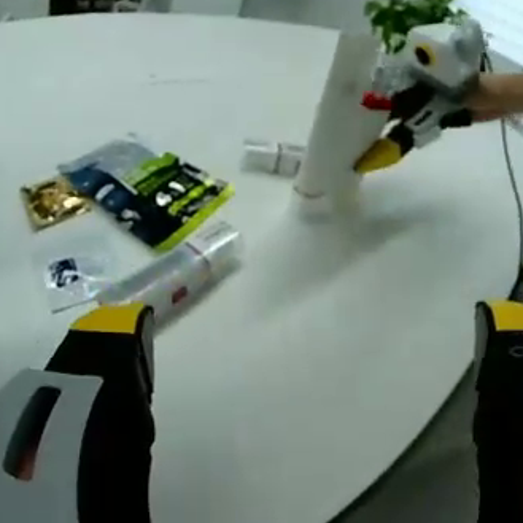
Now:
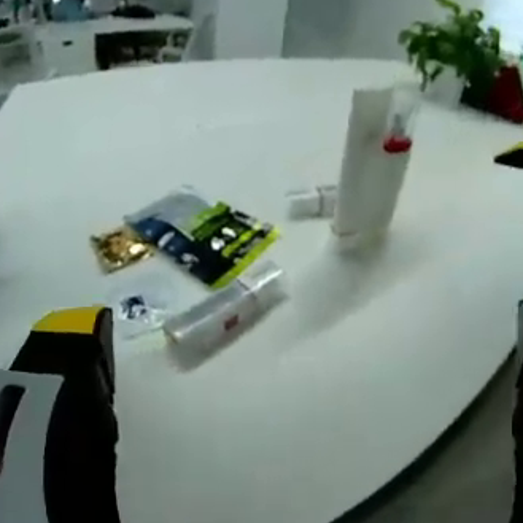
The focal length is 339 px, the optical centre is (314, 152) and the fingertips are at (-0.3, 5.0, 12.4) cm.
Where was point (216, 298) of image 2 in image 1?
[161, 264]
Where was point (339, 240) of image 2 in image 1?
[304, 202]
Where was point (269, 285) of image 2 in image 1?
[223, 250]
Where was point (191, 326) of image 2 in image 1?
[131, 298]
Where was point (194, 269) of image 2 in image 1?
[135, 228]
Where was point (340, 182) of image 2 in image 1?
[311, 137]
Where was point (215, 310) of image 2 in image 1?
[160, 279]
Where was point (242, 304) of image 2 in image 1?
[193, 272]
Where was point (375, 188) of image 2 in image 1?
[349, 147]
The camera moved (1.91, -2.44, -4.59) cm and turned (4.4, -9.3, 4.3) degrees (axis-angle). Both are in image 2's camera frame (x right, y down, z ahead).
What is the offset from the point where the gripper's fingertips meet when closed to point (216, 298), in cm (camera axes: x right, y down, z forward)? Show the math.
In image 1: (161, 264)
Lens distortion: too large to triangulate
Depth by eye ≈ 26.0 cm
Right of the camera ≈ -8.3 cm
Down from the camera ≈ 12.4 cm
Offset = (right, down, depth) − fingertips = (-8.3, 12.4, 26.0) − (-0.3, 5.0, 12.4) = (-8.0, 7.4, 13.6) cm
Between the fingers? no
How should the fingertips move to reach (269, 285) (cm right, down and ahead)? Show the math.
In image 1: (223, 250)
Lens distortion: small
Without the rotation = (223, 250) rotated by (-4.4, 9.3, -4.3) degrees = (287, 280)
Disparity in x = 287 − 269 = 18 px
Pixels from centre = 287 − 314 = -27 px
Depth = (focal length × move right − pixels from centre × move ahead) ÷ disparity = (339 × 1.91 − (-27) × (-4.59)) ÷ 18 = (647.49 − 123.93) ÷ 18 = 523.56 ÷ 18 = 29.1 cm
Right of the camera ≈ -4.1 cm
Down from the camera ≈ 12.1 cm
Offset = (right, down, depth) − fingertips = (-4.1, 12.1, 29.1) − (-0.3, 5.0, 12.4) = (-3.8, 7.1, 16.7) cm
Between the fingers? no
